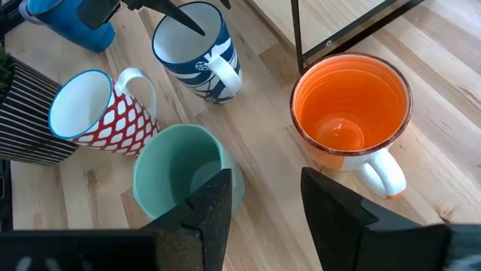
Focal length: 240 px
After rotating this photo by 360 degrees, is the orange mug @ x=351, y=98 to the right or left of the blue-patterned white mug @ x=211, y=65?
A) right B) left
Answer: A
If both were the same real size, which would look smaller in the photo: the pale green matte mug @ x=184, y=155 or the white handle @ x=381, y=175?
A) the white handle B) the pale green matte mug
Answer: B
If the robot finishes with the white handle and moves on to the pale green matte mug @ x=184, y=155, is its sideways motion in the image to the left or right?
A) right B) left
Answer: B
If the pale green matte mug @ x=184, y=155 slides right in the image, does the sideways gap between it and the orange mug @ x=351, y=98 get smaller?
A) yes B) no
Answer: A
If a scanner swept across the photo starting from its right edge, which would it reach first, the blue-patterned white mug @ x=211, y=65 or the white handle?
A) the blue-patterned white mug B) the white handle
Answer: B
